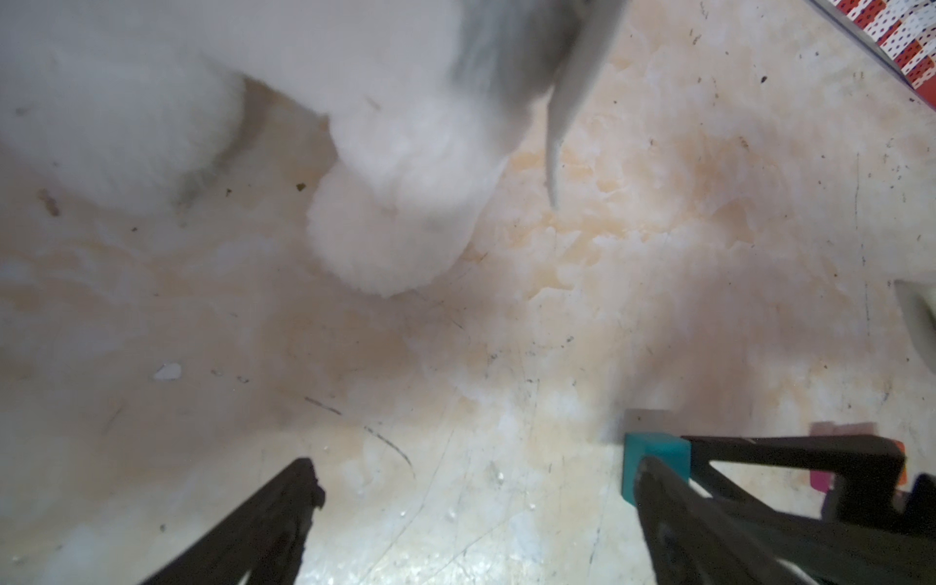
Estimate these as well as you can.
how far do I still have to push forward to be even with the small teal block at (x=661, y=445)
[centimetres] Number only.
4.8
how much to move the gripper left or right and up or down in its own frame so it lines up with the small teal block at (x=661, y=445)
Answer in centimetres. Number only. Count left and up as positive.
(-9.3, -4.8)
